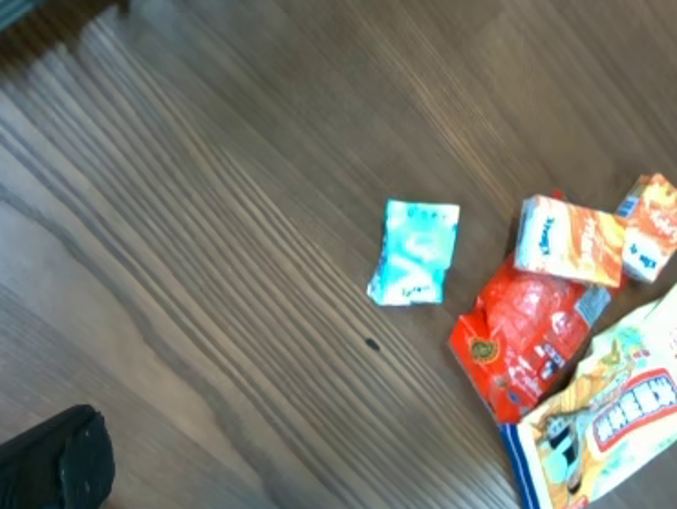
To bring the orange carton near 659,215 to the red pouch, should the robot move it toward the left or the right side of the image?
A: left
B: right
A: left
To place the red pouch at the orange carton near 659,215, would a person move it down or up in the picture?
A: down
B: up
B: up
